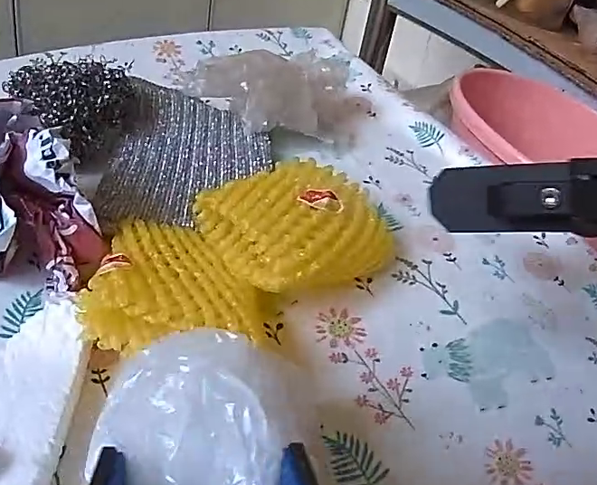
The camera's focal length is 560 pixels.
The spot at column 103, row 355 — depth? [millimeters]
172

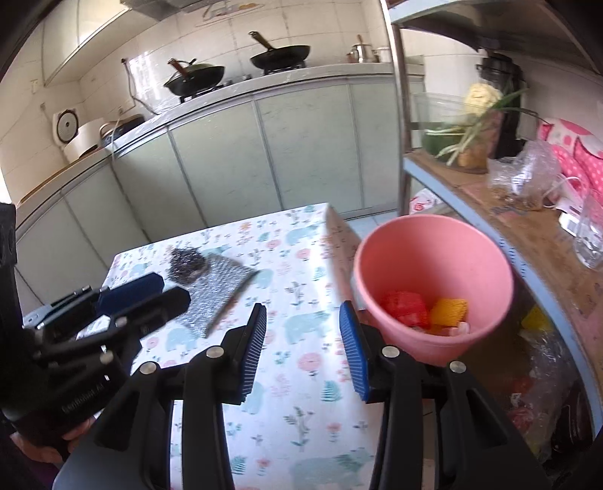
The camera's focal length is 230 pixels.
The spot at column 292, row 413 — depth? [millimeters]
172

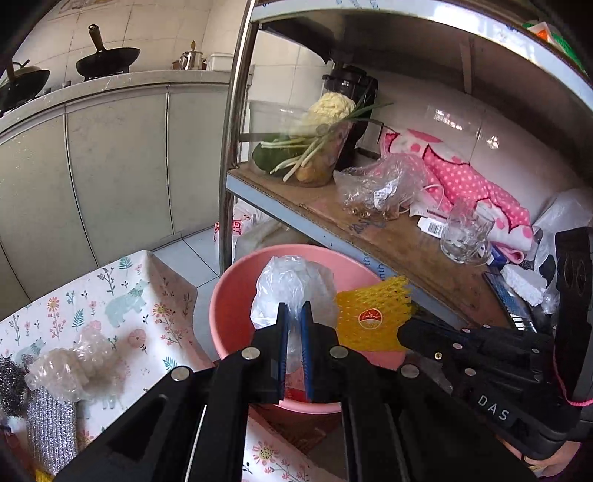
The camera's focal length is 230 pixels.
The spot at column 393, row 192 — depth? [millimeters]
315

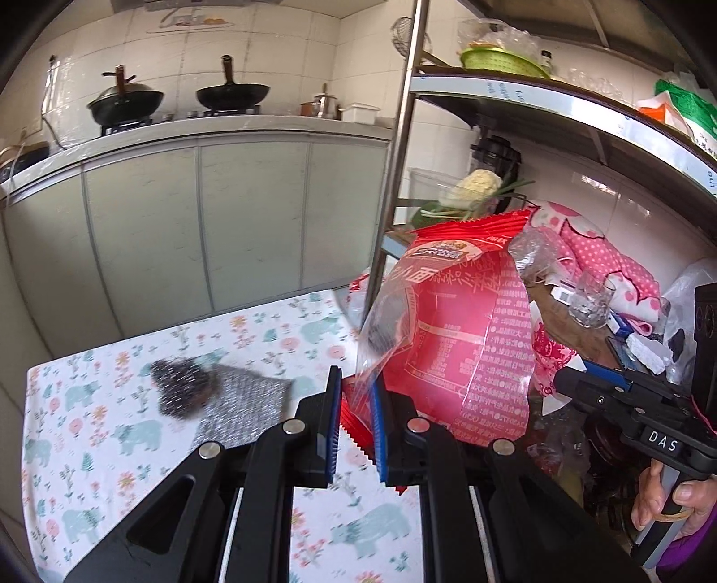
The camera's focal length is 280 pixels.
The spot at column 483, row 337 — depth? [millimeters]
122

